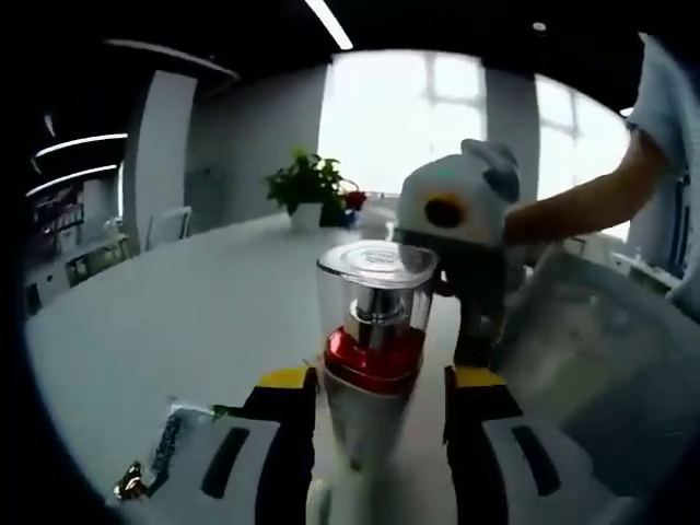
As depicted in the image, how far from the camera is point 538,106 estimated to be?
1.536 m

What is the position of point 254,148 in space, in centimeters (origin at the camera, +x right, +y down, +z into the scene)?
(-133.6, -135.7, 208.6)

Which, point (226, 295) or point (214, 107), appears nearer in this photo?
point (226, 295)

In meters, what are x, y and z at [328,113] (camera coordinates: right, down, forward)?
(-0.462, -1.607, 1.962)

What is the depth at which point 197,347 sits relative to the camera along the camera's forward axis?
0.232 metres

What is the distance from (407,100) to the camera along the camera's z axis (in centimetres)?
184.8

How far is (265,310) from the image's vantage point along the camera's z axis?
1.138 ft

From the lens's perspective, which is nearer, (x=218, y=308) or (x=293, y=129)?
(x=218, y=308)

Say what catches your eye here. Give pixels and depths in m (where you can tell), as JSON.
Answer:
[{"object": "upright pump bottle", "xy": [372, 339], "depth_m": 0.085}, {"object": "counter", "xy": [164, 317]}]

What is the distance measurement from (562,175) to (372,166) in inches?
83.01

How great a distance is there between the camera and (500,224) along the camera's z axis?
0.130 m

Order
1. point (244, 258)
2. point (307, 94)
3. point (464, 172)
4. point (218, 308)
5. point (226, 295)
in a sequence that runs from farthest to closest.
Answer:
point (307, 94) > point (244, 258) > point (226, 295) > point (218, 308) > point (464, 172)

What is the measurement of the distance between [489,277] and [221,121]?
325.9cm

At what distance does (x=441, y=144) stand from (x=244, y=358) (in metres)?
2.324

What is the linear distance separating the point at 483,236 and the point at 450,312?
0.884 feet

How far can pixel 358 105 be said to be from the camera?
1.916 metres

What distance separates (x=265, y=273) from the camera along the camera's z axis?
491 millimetres

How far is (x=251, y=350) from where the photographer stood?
0.823ft
